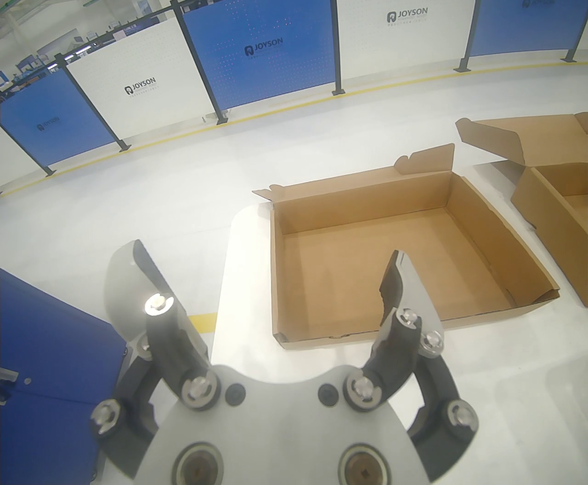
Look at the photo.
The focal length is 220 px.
Input: How far away from the viewer does the spot at 459,29 sit? Use metres. A rough figure will do. Return JSON.
Output: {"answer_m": 2.0}
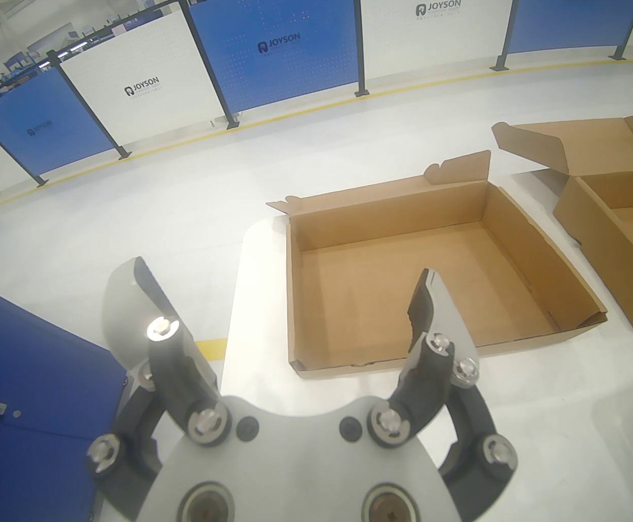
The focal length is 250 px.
Input: How far away from the viewer does the spot at 205,183 sit? Use metres. A rough figure will do. Return JSON.
Output: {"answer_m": 2.0}
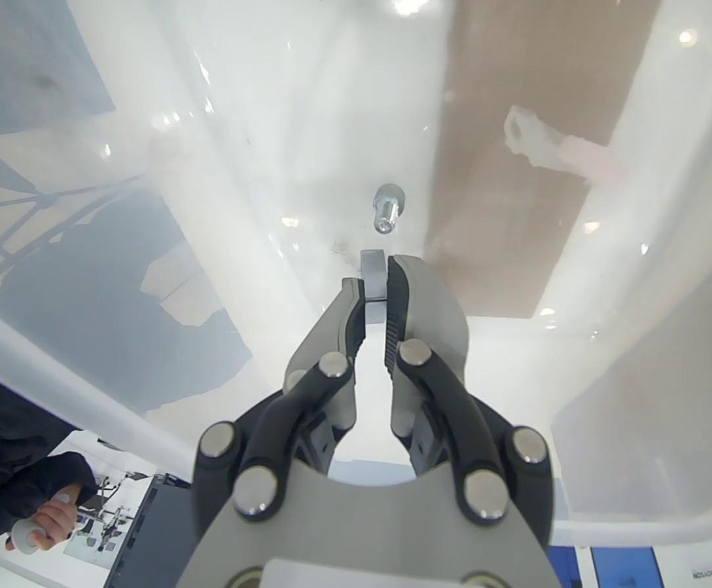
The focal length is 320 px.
Input: How far away from the viewer does the spot at 99,568 sit? Use metres. A rough figure will do. Return JSON.
Output: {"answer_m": 3.8}
